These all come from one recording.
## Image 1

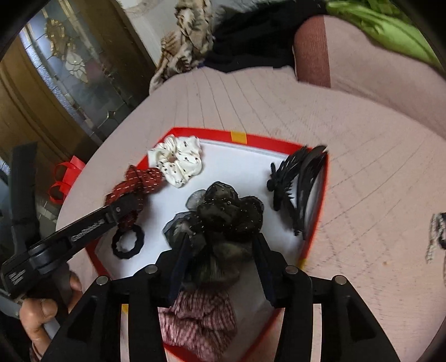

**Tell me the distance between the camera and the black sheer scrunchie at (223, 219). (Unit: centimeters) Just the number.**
13.1

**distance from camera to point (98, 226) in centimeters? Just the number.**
10.6

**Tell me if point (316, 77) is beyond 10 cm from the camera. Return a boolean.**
true

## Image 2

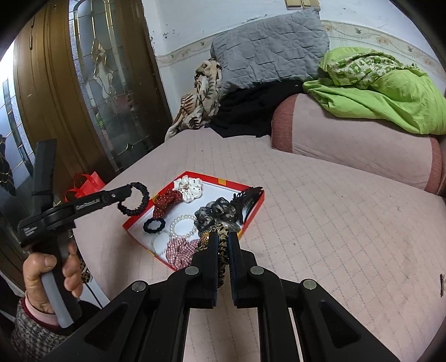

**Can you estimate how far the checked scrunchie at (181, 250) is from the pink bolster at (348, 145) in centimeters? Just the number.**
60.2

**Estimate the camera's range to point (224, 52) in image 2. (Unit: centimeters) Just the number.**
62.4

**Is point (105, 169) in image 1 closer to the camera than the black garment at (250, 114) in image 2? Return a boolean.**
true

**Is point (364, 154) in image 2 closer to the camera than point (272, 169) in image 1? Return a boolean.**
false

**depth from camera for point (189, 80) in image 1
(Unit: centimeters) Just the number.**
48.3

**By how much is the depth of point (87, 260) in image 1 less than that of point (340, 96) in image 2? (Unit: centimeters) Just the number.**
18.4

